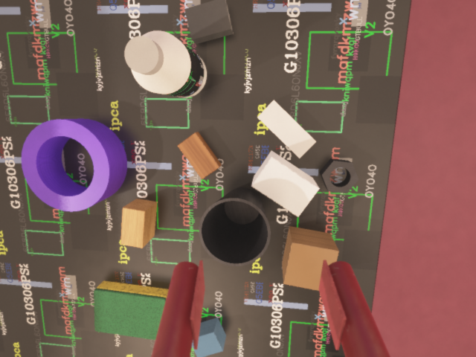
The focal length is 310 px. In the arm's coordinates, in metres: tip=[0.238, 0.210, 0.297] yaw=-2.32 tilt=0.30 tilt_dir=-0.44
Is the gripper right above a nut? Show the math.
Nut: pixel (347, 180)
Going straight down, the gripper lands at: (267, 184)
Error right in the picture ≈ 0.099 m
Error up in the picture ≈ -0.004 m
Picture right, in the arm's axes = (cos(yaw), sin(yaw)) = (cos(-2.32), sin(-2.32)) = (-0.681, -0.732)
Picture up, in the arm's axes = (-sin(yaw), cos(yaw)) = (0.732, -0.681)
Move = error right * picture right + error up * picture up = 0.099 * (-0.681, -0.732) + (-0.004) * (0.732, -0.681) = (-0.070, -0.070) m
Goal = tip + move = (0.238, 0.210) + (-0.070, -0.070) = (0.168, 0.140) m
Distance to move = sqrt((-0.070)^2 + (-0.070)^2) = 0.099 m
Lined up (within 0.02 m)? 0.099 >= 0.02, so no
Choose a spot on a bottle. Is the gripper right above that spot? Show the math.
Bottle: pixel (165, 65)
Going straight down, the gripper lands at: (267, 184)
Error right in the picture ≈ -0.093 m
Error up in the picture ≈ 0.121 m
Picture right, in the arm's axes = (cos(yaw), sin(yaw)) = (cos(-2.32), sin(-2.32)) = (-0.681, -0.732)
Picture up, in the arm's axes = (-sin(yaw), cos(yaw)) = (0.732, -0.681)
Move = error right * picture right + error up * picture up = -0.093 * (-0.681, -0.732) + 0.121 * (0.732, -0.681) = (0.152, -0.014) m
Goal = tip + move = (0.238, 0.210) + (0.152, -0.014) = (0.390, 0.196) m
Distance to move = sqrt(0.152^2 + (-0.014)^2) = 0.153 m
Lined up (within 0.02 m)? 0.153 >= 0.02, so no
